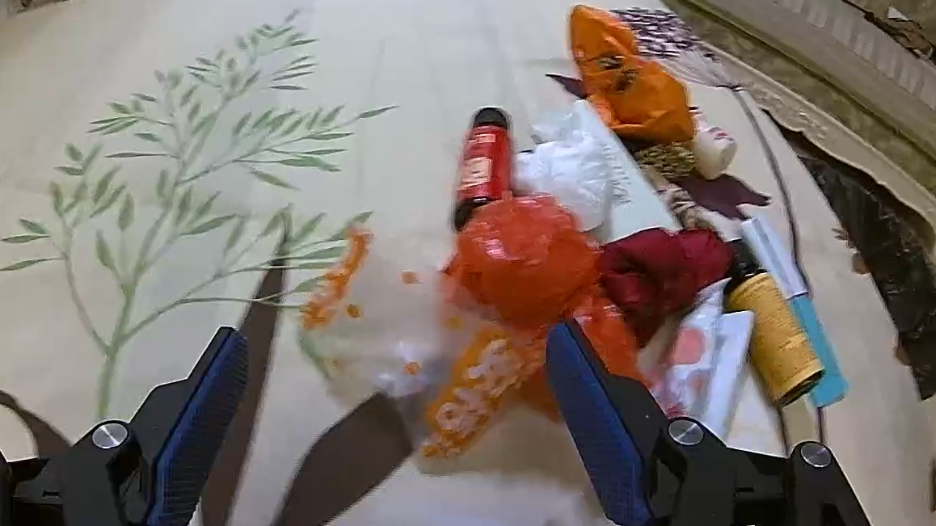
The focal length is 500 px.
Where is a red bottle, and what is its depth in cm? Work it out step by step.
Position in the image: (486, 155)
Opposite edges: (459, 167), (512, 173)
Size in pixels = √((512 − 459)² + (173 − 167)²) = 53 px
Actual size ≈ 2.1 cm
Depth = focal length × actual size / size in pixels = 500 × 2.1 / 53 = 19.8 cm
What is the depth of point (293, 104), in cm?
26.2
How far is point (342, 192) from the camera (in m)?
0.21
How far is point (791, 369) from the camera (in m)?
0.13
